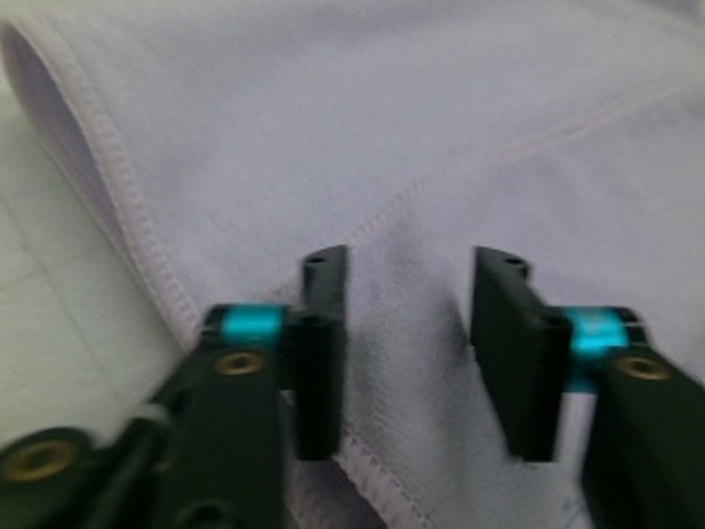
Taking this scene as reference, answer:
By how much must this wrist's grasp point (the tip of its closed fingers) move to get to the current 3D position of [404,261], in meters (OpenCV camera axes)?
(0.000, -0.008, 0.000)

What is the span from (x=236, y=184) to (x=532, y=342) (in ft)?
0.26

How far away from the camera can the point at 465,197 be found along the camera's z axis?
5.62 inches

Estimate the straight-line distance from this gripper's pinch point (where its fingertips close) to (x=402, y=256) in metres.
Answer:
0.009

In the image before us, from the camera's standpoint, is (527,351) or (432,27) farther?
(432,27)

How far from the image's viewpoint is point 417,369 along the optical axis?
96mm

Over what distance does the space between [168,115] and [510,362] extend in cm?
9.8

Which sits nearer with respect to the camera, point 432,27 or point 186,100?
point 186,100

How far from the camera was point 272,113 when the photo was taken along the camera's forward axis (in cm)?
14.5

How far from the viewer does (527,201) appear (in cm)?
15.6

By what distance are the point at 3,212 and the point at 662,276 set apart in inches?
7.53

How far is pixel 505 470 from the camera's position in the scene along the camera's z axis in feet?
0.30

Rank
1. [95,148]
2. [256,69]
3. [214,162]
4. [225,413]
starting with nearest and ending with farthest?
[225,413] → [95,148] → [214,162] → [256,69]

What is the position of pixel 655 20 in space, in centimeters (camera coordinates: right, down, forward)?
(18.2, -14.6, 28.1)

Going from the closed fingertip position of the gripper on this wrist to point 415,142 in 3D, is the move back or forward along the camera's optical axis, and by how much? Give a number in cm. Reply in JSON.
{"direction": "forward", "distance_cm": 4.9}

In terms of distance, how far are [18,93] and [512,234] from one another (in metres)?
0.13

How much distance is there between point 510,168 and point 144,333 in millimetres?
125

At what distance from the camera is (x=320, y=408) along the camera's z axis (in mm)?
75

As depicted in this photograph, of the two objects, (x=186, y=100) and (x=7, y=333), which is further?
(x=186, y=100)

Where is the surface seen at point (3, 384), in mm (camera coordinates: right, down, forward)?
(-70, 24, 97)

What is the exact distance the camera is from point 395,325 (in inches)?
3.93

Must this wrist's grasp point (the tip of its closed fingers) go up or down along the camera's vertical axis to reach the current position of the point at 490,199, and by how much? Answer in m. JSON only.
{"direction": "up", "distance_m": 0.028}

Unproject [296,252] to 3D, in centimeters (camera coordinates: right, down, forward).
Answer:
(-1.3, -0.3, 10.9)

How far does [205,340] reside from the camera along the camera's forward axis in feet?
0.24

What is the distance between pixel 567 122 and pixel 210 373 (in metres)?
0.18

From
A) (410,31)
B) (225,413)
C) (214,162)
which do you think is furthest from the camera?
(410,31)

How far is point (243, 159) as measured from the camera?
0.13 metres
